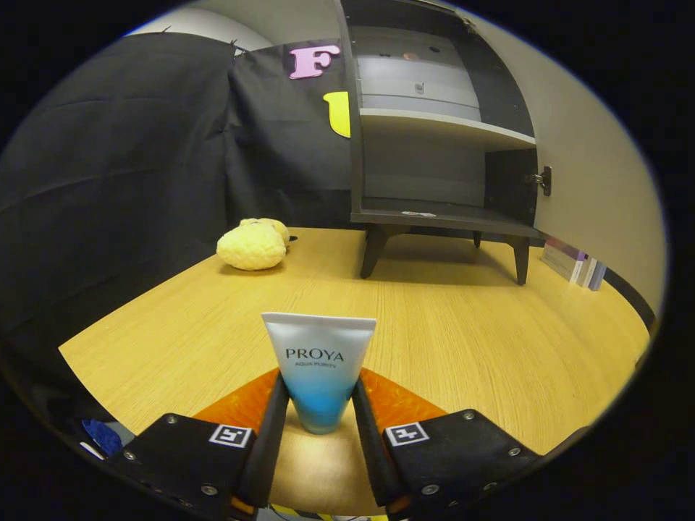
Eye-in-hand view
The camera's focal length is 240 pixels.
Query: Give me the depth of the spot at (510, 278). Measure in cm.
Result: Around 40.3 cm.
Query: Range to the spot at (417, 392) in cm?
Result: Around 17.8 cm.
Query: What distance separates the spot at (442, 200) from the camera in cm?
Result: Around 56.3 cm.
